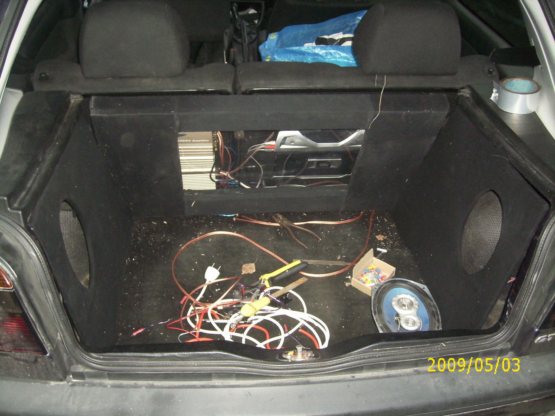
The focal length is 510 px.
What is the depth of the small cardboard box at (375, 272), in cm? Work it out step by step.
Edges: (382, 260), (357, 289)
Actual span ≈ 10.7 cm
Apparent span = √((382 - 357)² + (289 - 260)²) = 38 px
Depth = focal length · actual span / apparent span = 510 · 10.7 / 38 = 143.6 cm
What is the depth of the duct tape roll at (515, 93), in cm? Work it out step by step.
Edges: (491, 96), (539, 96)
Actual span ≈ 11.5 cm
Apparent span = 539 - 491 = 48 px
Depth = focal length · actual span / apparent span = 510 · 11.5 / 48 = 122.2 cm
